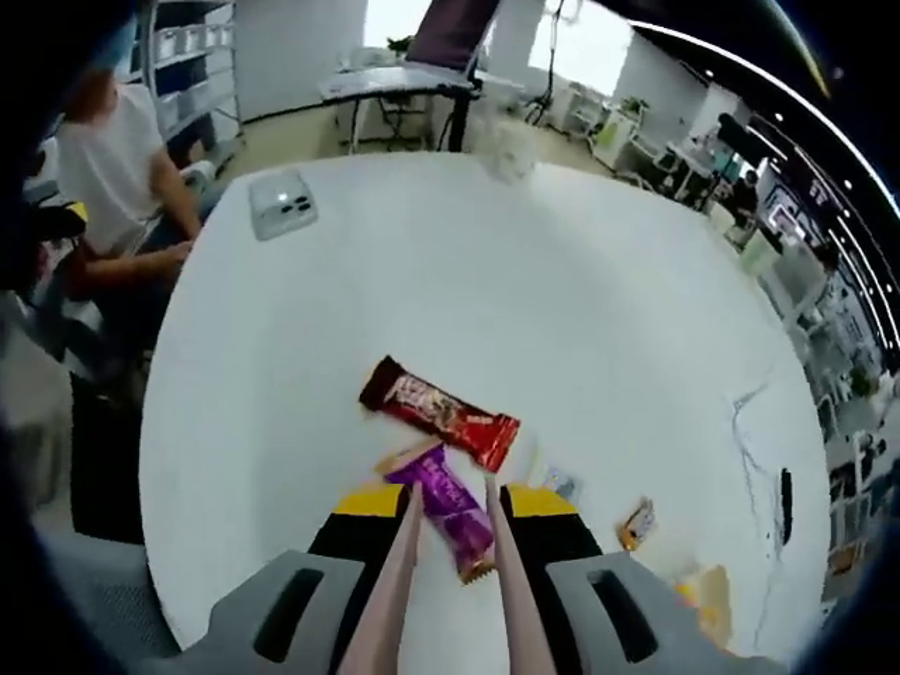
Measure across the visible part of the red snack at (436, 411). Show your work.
True span: about 9.5 cm
Endpoints: (370, 378), (508, 447)
Span in pixels = sqrt((508 - 370)^2 + (447 - 378)^2) = 154 px
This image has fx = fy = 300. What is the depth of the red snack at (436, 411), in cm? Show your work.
Depth = focal length * true span / span in pixels = 300 * 9.5 / 154 = 18.5 cm
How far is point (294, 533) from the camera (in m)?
0.131
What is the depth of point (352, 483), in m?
0.155
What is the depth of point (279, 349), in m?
0.190
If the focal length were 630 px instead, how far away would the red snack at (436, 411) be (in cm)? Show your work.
Depth = focal length * true span / span in pixels = 630 * 9.5 / 154 = 38.9 cm
